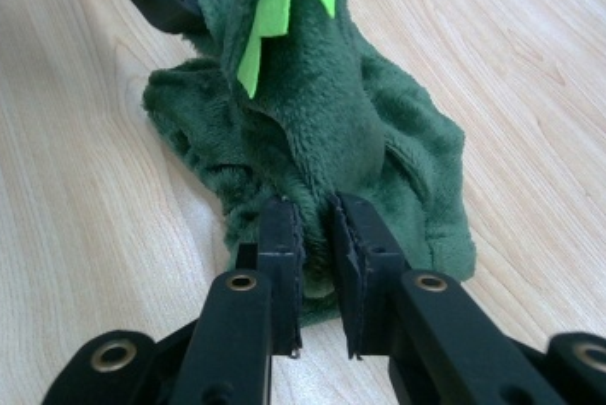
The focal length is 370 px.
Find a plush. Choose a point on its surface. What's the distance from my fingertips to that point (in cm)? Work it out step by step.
Where the fingertips would meet: at (310, 221), depth ~ 11.2 cm
Plush: at (335, 127), depth ~ 9.7 cm
Ahead = object depth - fingertip depth = 9.7 - 11.2 = -1.5 cm
Right of the fingertips ~ 0.5 cm
Down from the fingertips ~ -2.5 cm
Distance = sqrt(ahead**2 + right**2 + down**2) = sqrt((-1.5)**2 + 0.5**2 + (-2.5)**2) = 3.0 cm
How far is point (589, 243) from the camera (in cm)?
21.4
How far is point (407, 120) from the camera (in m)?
0.159
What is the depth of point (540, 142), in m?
0.244
